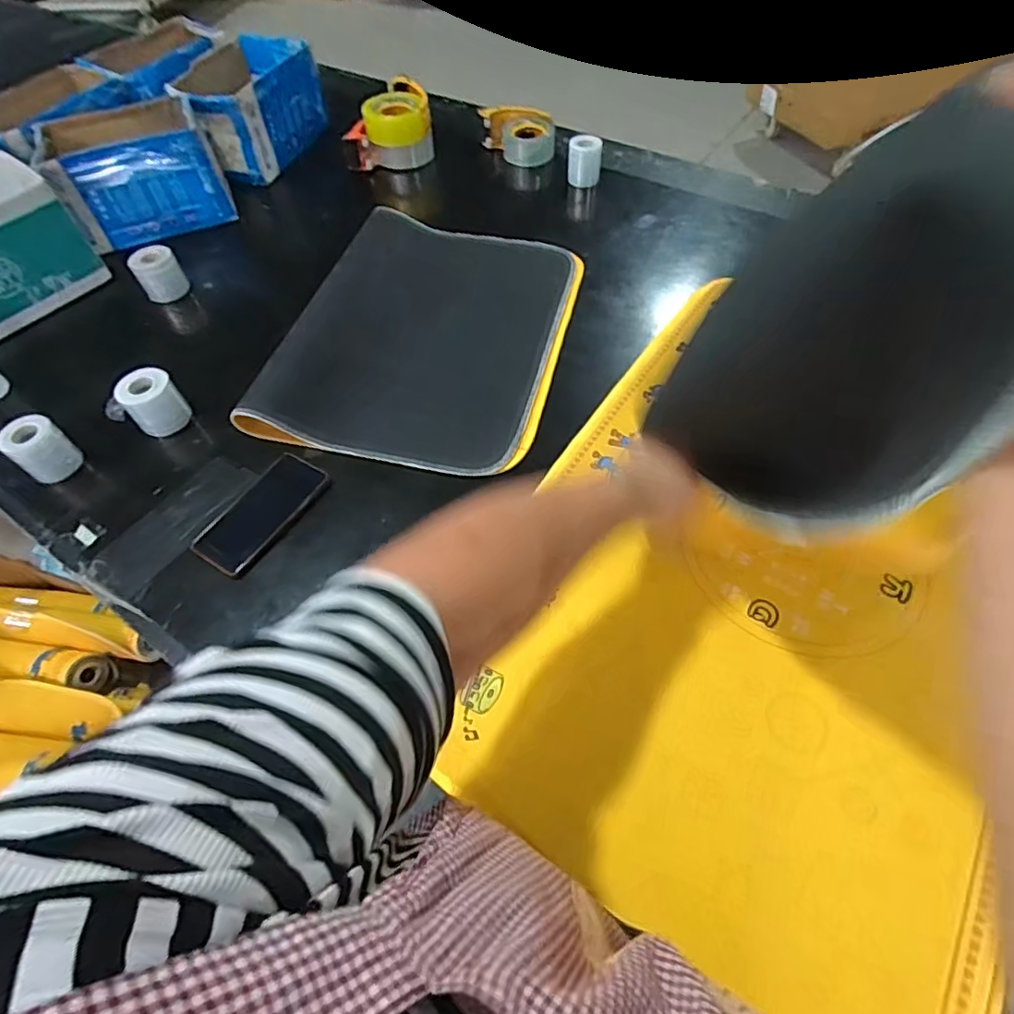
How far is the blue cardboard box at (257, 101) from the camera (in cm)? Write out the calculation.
Opposite edges: (217, 45), (297, 159)
Physical size across the view: about 28.1 cm
Size in pixels = sqrt((297 - 217)^2 + (159 - 45)^2) = 139 px
Focal length: about 570 px
Depth = focal length * physical size / size in pixels = 570 * 28.1 / 139 = 115.2 cm
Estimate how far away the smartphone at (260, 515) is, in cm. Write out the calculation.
Opposite edges: (312, 464), (211, 566)
Physical size across the view: about 17.4 cm
Size in pixels = sqrt((312 - 211)^2 + (566 - 464)^2) = 144 px
Depth = focal length * physical size / size in pixels = 570 * 17.4 / 144 = 68.9 cm
